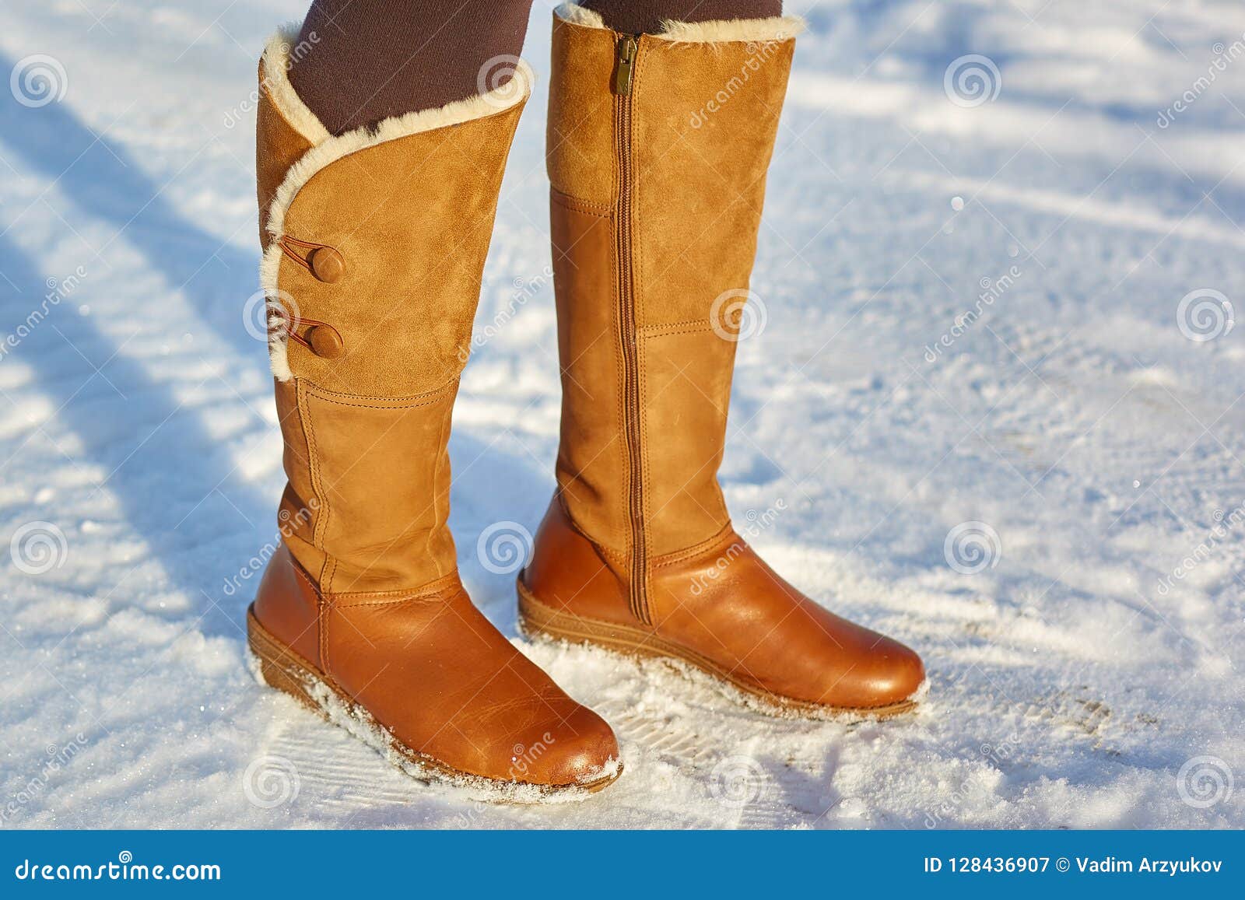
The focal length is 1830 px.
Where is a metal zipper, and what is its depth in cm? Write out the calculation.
Position in the image: (629, 309)
Edges: (624, 35), (639, 618)
Apparent span = sqrt((639 - 624)^2 + (618 - 35)^2) = 583 px
Actual span: about 33.5 cm
Depth = focal length * actual span / apparent span = 1830 * 33.5 / 583 = 105.2 cm
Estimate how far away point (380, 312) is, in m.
0.965
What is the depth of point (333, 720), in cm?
107.9
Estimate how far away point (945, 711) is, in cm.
112.0
